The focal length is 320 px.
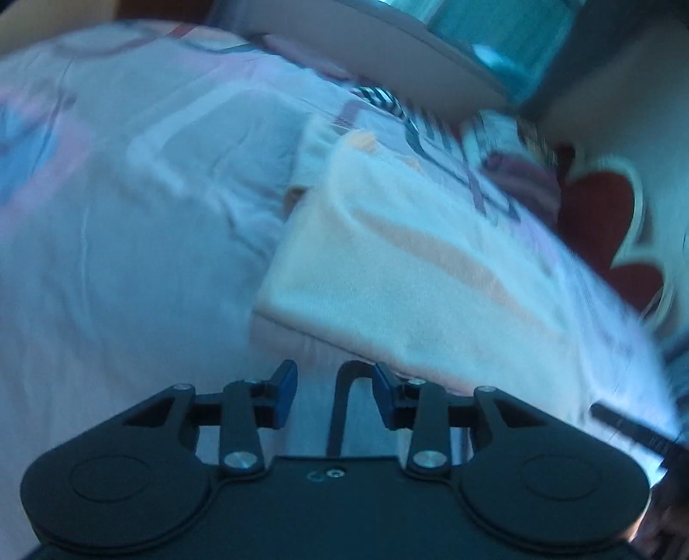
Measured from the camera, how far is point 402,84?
5.451ft

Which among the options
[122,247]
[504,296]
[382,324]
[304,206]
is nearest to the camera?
[122,247]

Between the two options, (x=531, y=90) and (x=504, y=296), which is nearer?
(x=504, y=296)

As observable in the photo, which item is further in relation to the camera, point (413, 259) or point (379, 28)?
point (379, 28)

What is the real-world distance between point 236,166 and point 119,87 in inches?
7.08

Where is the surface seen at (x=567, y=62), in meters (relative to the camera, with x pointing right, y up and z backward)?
(1.351, 1.331, -1.241)

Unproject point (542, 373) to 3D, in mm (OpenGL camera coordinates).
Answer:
(205, -94, -277)

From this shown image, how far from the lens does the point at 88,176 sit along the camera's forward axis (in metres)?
0.159

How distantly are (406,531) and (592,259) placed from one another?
5.489ft

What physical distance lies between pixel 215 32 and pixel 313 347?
1.856 ft

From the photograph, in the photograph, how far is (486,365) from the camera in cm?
23.8

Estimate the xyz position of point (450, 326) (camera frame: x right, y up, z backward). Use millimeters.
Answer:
(83, -36, -240)

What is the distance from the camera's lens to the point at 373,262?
0.238 metres

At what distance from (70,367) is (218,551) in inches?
4.97

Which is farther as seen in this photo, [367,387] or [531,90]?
[531,90]

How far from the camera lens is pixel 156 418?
77 mm

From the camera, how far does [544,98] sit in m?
1.473

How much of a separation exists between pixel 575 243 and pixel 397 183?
153.3 centimetres

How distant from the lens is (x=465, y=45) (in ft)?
5.553

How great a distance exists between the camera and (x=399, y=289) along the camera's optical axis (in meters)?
0.234

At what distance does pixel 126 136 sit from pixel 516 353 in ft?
1.294

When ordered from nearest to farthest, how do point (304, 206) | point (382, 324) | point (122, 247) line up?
point (122, 247)
point (382, 324)
point (304, 206)

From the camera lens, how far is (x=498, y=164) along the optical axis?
131.4cm
